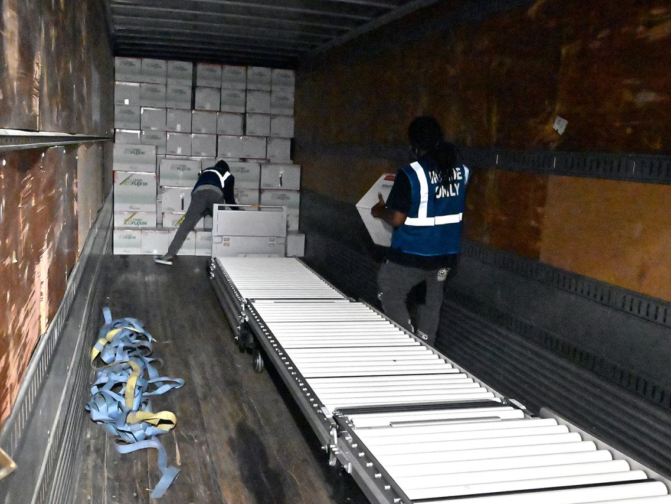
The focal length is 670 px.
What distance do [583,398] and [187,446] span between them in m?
1.92

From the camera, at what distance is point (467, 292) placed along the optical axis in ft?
14.1

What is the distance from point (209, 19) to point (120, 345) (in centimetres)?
368

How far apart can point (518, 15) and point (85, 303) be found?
2.83 m

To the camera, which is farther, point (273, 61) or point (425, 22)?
point (273, 61)

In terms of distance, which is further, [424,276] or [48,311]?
[424,276]

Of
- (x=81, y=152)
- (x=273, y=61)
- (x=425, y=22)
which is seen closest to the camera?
(x=81, y=152)

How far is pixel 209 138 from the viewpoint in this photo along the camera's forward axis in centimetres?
877

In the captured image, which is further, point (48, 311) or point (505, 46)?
point (505, 46)

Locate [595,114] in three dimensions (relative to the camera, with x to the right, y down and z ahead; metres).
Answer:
(1.21, -0.64, 3.14)

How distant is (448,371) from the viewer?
128 inches

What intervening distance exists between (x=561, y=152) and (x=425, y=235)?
94 centimetres

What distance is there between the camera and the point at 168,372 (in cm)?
436

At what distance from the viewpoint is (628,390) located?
9.41 ft

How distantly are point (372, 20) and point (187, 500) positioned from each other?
4.77m

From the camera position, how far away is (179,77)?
856 cm

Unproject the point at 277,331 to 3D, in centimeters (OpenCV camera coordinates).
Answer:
(-33, 45, 381)

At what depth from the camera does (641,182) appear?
9.31ft

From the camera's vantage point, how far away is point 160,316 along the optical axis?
18.5 feet

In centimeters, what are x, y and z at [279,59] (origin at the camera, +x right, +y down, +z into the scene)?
(-77, -263, 914)

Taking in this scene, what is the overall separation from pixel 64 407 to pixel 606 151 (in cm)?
250

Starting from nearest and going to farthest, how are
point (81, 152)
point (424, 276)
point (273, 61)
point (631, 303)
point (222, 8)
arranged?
point (631, 303) < point (81, 152) < point (424, 276) < point (222, 8) < point (273, 61)

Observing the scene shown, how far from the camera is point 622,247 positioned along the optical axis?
2.94 metres
